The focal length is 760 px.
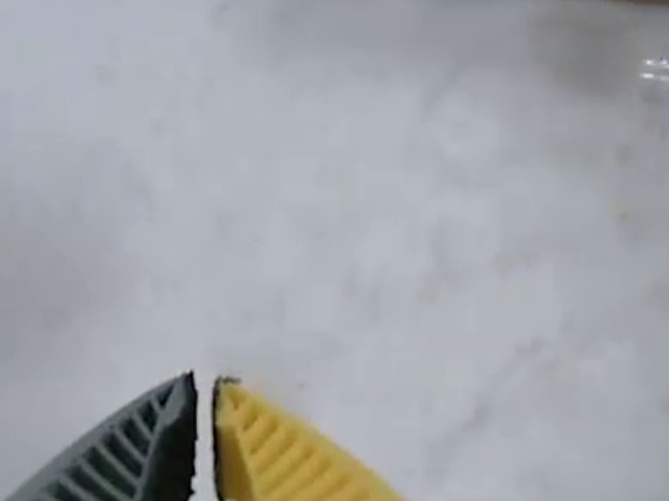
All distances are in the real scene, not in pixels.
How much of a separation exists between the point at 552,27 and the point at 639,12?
0.02 meters

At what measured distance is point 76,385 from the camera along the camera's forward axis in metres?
0.17

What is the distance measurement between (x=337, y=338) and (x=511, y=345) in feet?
0.14

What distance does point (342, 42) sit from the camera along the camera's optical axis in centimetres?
18.9

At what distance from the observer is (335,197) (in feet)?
0.60

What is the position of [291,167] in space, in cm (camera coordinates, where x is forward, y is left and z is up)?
(18.3, 1.0, 2.0)

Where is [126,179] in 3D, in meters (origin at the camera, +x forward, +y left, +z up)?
(0.175, 0.049, 0.017)

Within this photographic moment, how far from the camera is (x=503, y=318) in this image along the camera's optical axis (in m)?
0.19

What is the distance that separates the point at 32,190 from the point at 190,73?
47 mm

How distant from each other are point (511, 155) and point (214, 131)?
0.240ft

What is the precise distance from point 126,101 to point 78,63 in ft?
0.05

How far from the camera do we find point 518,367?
186mm

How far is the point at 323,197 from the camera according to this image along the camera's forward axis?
0.601ft

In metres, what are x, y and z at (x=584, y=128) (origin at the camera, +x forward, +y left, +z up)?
(0.197, -0.061, 0.030)

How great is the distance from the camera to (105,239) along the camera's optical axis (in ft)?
0.57

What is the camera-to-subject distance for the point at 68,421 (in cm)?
16.6

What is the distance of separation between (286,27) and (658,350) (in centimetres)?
12.0

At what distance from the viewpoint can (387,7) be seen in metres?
0.19
